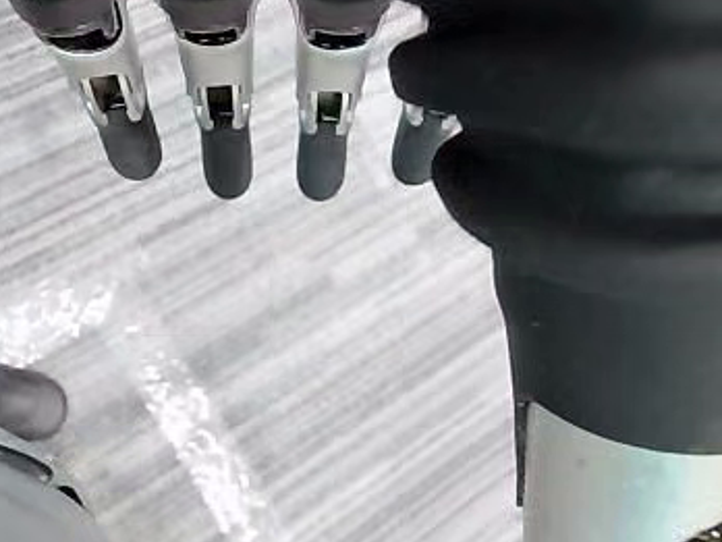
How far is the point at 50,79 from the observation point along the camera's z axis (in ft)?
1.759

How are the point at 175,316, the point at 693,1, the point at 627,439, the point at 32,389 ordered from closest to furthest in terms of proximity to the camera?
the point at 693,1 → the point at 627,439 → the point at 32,389 → the point at 175,316

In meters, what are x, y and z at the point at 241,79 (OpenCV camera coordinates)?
(-0.031, -0.048, 0.164)

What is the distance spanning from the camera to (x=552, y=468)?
8.0 centimetres

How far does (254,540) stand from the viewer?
0.564m

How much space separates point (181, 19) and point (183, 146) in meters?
0.462

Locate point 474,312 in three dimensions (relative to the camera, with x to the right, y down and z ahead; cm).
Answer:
(11.9, 4.6, 68.7)

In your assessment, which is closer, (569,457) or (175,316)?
(569,457)

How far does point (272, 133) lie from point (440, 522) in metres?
0.431

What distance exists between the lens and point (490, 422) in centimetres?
68.5

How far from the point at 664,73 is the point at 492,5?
0.053 ft

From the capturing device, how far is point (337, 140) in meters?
0.187

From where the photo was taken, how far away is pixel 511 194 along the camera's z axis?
0.216 feet

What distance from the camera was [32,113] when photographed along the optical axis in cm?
52.7

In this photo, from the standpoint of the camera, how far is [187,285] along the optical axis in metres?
0.563

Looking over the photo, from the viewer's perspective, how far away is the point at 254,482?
56.9cm

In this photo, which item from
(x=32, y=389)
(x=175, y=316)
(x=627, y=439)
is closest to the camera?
(x=627, y=439)

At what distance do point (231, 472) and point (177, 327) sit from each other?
145mm

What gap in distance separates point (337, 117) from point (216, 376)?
1.414ft

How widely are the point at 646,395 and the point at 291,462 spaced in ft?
1.818

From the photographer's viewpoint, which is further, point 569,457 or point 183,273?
point 183,273

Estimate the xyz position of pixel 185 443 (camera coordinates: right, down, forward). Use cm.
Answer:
(-16.0, 15.7, 54.7)

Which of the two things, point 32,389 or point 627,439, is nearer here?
point 627,439
